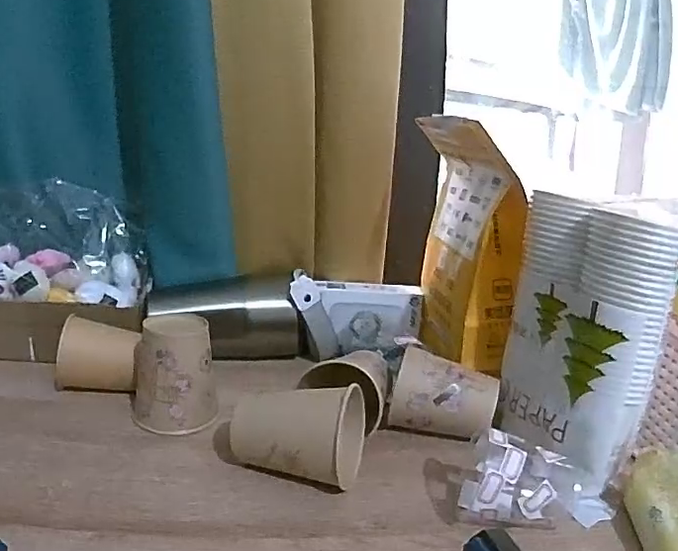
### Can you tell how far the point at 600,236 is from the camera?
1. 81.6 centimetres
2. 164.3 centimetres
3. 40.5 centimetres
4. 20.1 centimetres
3.

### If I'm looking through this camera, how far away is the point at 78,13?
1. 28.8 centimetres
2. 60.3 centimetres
2.

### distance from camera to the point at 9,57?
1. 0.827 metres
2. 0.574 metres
2.

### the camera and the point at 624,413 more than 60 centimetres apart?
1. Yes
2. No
2.

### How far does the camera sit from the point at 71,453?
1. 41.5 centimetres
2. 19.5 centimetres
1.

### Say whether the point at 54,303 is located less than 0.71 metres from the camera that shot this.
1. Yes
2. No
1.

